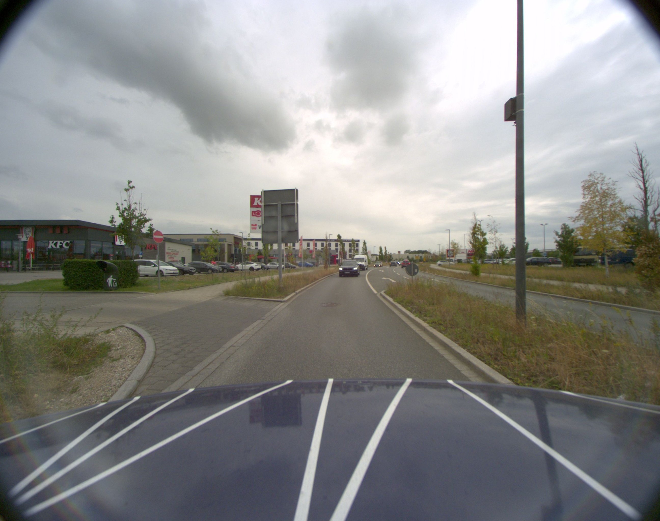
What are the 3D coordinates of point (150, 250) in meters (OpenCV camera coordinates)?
(-32.76, -2.25, 42.02)

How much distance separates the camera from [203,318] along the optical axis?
6746 millimetres

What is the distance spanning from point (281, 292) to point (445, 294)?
7.23 meters

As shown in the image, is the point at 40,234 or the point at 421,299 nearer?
the point at 421,299

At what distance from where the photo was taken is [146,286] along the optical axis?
1347cm

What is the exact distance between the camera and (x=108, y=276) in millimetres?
10501

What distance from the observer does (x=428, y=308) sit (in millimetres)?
7031

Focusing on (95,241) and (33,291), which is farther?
(95,241)

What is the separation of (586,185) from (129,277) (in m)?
29.4

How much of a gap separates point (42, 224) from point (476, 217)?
5070 cm

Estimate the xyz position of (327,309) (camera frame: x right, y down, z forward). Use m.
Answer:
(-0.14, 1.60, 7.91)

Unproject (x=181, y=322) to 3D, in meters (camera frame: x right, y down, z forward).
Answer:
(-4.04, 1.61, 6.27)

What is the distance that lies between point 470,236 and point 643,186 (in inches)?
441

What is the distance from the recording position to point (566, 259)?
2527 centimetres

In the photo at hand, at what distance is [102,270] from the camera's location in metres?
10.5

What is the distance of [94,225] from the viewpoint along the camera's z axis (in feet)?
105

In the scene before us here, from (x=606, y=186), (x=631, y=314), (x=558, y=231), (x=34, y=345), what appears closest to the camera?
(x=34, y=345)

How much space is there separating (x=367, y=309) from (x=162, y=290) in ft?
35.6

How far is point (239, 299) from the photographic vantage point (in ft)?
31.5

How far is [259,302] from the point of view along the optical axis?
902 centimetres

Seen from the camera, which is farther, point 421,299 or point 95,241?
point 95,241

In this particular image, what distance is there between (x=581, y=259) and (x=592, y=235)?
13365mm

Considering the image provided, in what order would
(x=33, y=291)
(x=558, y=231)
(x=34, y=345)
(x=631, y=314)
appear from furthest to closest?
(x=558, y=231) → (x=33, y=291) → (x=631, y=314) → (x=34, y=345)
